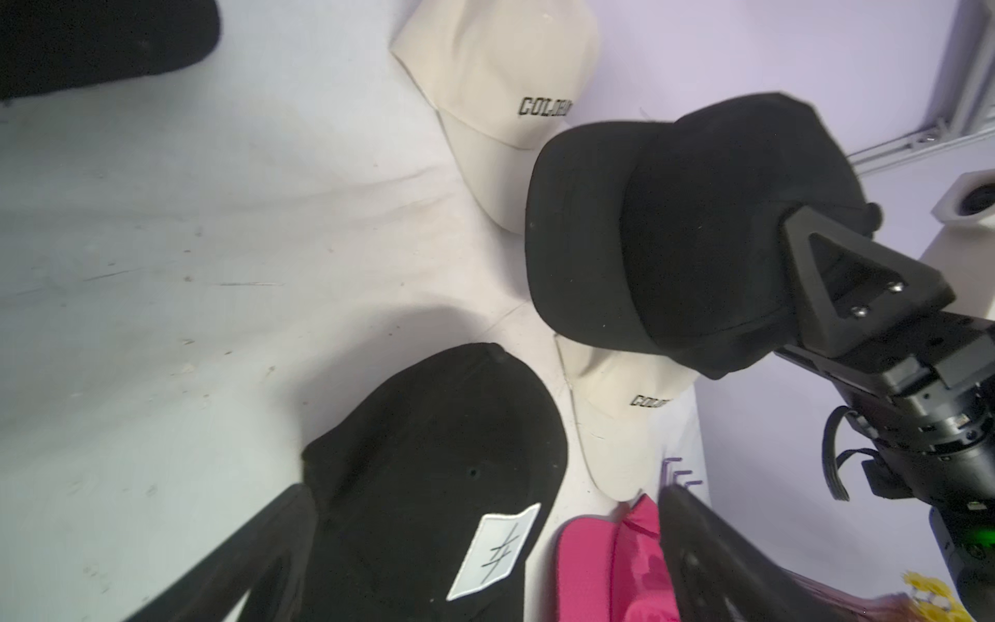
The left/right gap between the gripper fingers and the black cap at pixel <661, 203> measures 11.8 cm to the right.
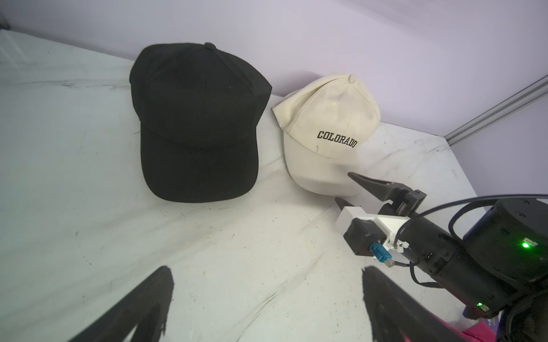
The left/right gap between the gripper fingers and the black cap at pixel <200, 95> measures 9.0 cm to the left.
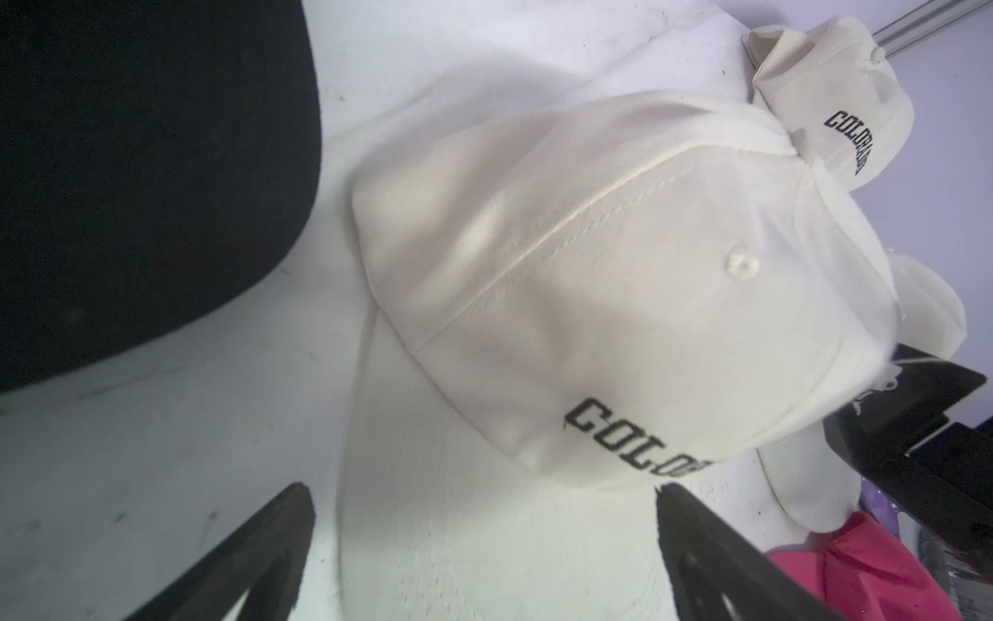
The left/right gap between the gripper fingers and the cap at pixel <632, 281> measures 3.8 cm to the right.
